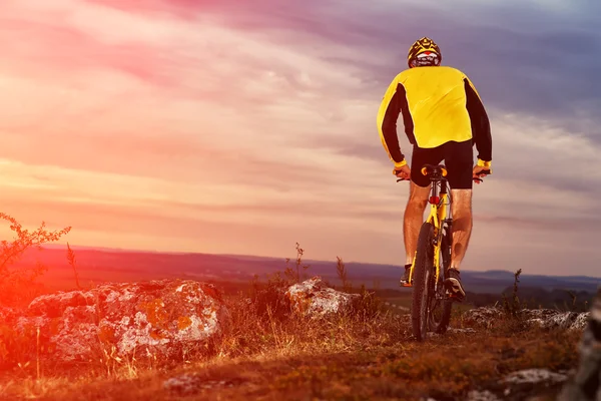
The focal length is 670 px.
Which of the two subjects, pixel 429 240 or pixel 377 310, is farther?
pixel 377 310

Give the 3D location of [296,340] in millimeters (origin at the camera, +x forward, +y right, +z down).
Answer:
(8945, -47, 1875)

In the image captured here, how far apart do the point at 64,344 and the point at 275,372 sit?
5.09 m

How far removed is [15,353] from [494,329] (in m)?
6.72

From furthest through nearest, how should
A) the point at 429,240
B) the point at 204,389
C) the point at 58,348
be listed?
1. the point at 58,348
2. the point at 429,240
3. the point at 204,389

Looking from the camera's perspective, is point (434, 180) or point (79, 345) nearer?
point (434, 180)

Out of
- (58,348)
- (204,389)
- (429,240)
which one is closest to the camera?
(204,389)

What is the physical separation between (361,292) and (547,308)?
3.21 meters

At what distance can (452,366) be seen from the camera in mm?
5152

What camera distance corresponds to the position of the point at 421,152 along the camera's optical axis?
826 centimetres

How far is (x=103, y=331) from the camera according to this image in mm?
9617

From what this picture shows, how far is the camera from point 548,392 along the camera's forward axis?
14.6 feet

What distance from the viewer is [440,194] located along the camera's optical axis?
814 centimetres

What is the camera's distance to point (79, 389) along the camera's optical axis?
627 cm

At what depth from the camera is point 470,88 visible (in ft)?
27.5

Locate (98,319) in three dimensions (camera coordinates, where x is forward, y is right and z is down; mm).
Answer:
(9828, -2975, 1750)

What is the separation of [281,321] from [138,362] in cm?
266

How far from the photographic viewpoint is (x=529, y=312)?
36.0 ft

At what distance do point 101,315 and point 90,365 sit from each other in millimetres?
957

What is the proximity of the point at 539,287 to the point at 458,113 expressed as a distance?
218ft

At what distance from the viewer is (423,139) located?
8188 millimetres

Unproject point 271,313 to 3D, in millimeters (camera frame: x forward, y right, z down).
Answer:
(11078, -474, 1872)

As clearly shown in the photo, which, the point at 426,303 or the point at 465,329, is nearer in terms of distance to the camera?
the point at 426,303
